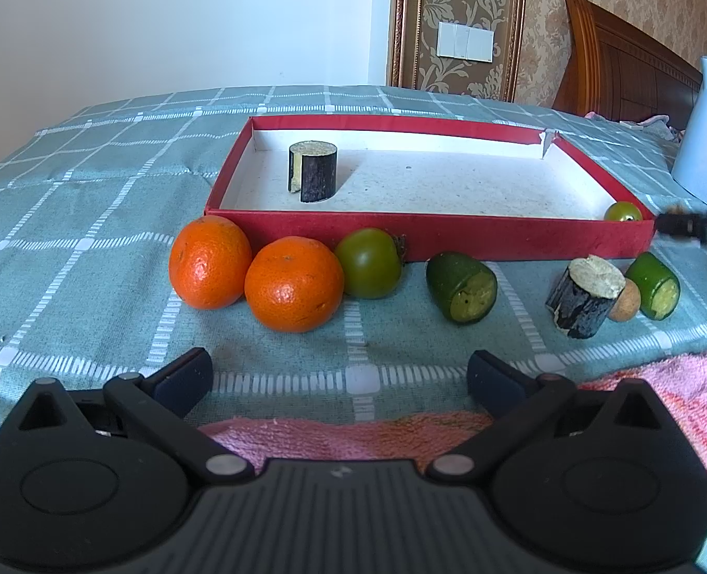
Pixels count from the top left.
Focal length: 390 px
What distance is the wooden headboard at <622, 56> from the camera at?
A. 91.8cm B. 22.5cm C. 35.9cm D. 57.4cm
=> A.
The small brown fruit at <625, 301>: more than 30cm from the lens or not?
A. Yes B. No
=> B.
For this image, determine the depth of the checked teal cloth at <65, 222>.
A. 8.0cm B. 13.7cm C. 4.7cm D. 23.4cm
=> D.
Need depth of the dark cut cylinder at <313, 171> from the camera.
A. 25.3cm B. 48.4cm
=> A.
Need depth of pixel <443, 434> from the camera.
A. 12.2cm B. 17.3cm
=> A.
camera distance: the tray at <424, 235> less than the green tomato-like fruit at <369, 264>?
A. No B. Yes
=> A.
